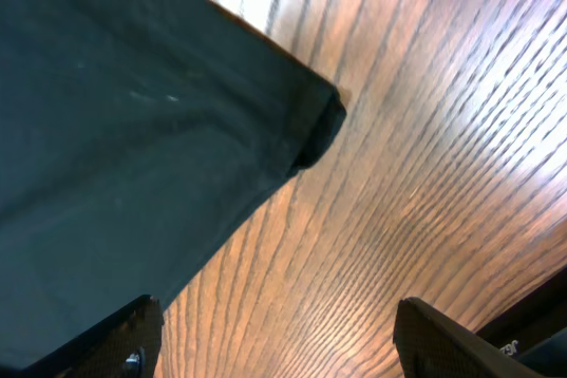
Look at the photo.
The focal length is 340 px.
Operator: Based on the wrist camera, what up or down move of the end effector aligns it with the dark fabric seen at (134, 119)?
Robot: 33 mm up
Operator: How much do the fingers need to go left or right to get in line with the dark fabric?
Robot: 70 mm left
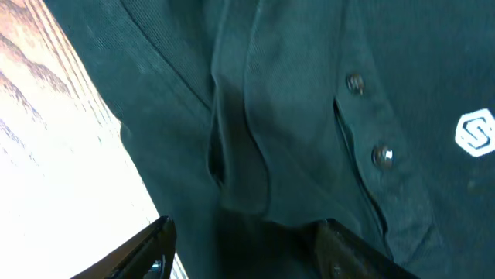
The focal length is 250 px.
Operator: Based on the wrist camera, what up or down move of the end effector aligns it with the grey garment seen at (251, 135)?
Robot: 26 mm up
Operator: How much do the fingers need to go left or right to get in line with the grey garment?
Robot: 3 mm right
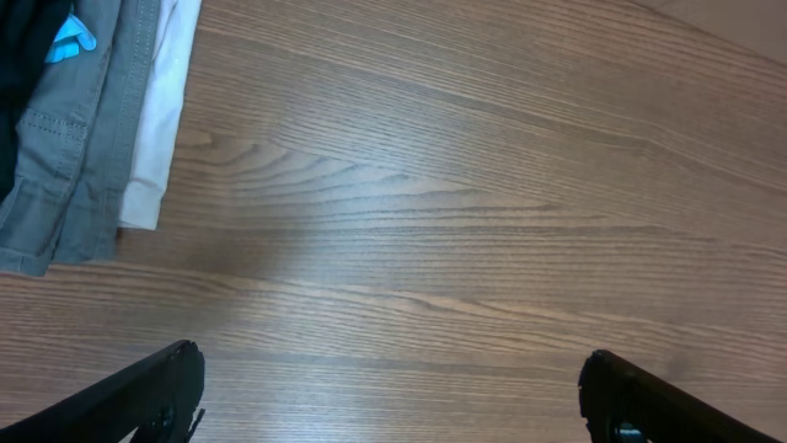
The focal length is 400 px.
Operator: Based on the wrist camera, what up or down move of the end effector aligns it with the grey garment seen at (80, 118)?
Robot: 16 mm up
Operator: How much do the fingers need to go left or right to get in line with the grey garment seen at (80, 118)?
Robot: 219 mm left
